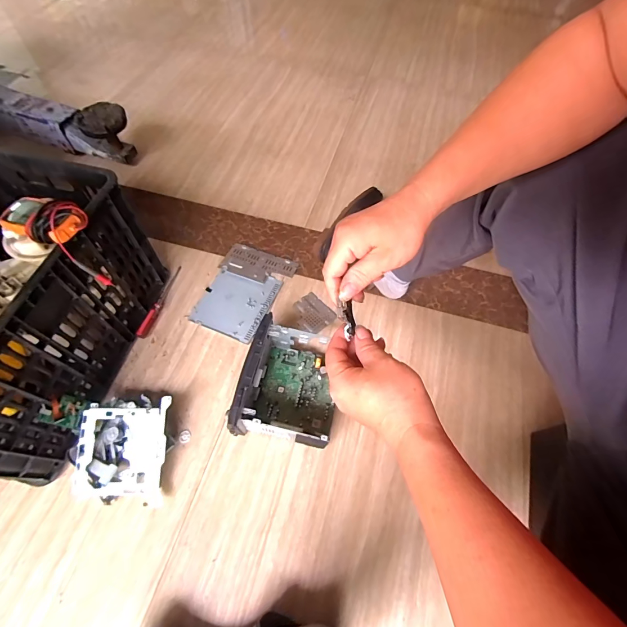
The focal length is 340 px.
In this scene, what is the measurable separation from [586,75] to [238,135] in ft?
3.357

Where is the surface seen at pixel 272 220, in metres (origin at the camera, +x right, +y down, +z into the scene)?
(-0.111, -0.251, 0.919)

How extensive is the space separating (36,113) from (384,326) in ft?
3.712

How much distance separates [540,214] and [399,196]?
19.2 centimetres

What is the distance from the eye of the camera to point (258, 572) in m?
0.552

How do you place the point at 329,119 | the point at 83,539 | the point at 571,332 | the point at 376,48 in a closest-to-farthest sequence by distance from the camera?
the point at 571,332 < the point at 83,539 < the point at 329,119 < the point at 376,48

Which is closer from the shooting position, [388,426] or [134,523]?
[388,426]

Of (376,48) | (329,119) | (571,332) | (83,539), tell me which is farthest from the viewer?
(376,48)

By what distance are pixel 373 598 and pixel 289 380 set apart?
377mm

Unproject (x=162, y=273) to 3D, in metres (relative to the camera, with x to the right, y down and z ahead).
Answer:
(-0.353, -0.093, 0.793)

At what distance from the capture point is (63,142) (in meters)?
0.994

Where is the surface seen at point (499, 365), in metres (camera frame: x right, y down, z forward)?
(0.390, 0.109, 0.712)

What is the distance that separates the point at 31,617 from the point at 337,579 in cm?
49.2

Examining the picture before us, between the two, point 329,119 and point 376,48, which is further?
point 376,48

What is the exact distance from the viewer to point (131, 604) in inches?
21.36

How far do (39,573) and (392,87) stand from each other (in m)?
1.614

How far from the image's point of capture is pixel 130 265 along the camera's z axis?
27.06 inches

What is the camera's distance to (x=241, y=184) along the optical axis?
0.987m

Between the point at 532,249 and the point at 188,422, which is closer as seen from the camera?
the point at 532,249

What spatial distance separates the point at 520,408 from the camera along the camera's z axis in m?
0.667

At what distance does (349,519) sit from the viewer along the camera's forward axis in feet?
1.933

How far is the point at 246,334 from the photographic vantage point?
29.59 inches

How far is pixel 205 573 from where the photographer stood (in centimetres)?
55.8
